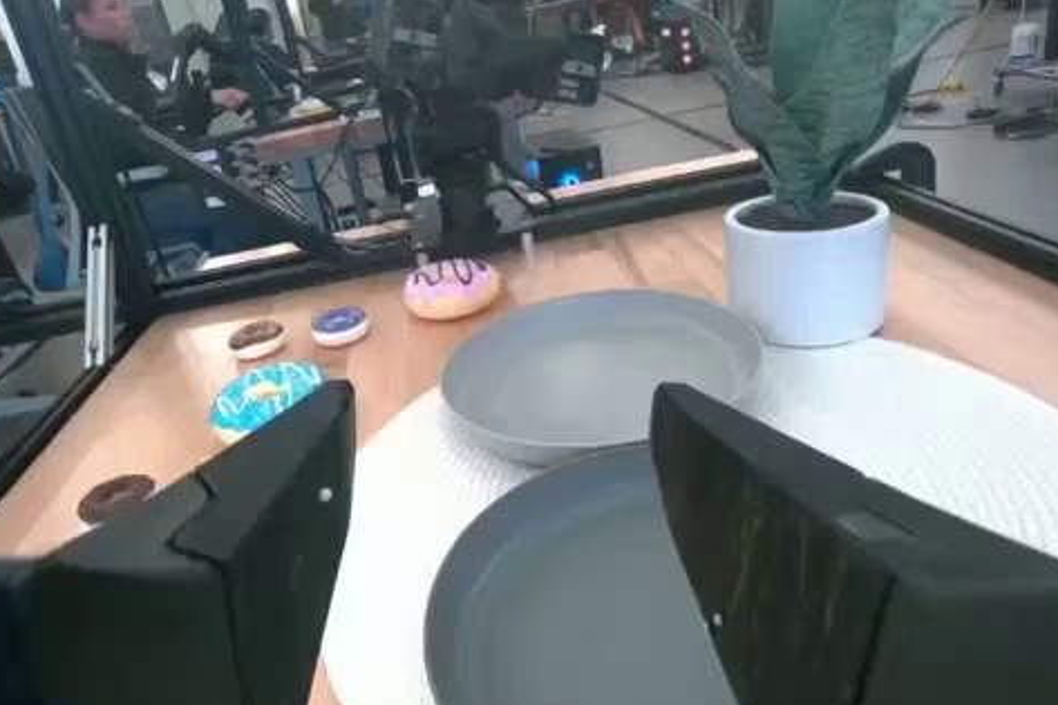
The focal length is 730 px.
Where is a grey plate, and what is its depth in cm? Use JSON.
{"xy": [553, 377], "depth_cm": 48.1}
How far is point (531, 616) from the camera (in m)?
0.30
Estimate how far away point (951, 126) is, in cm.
342.2
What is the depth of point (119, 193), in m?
0.75
